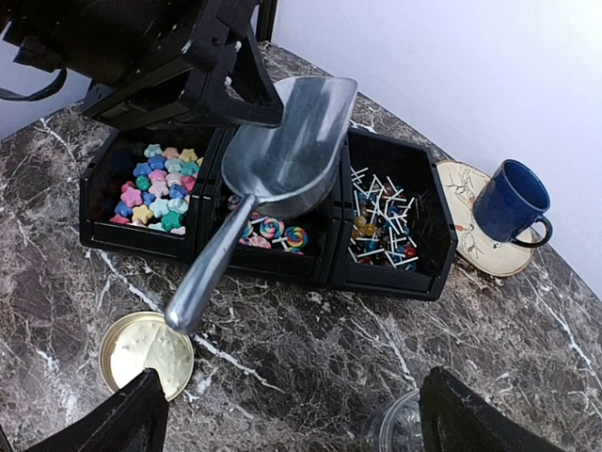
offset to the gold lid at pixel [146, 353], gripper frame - left: 128 mm, down: 119 mm, forward: 112 mm
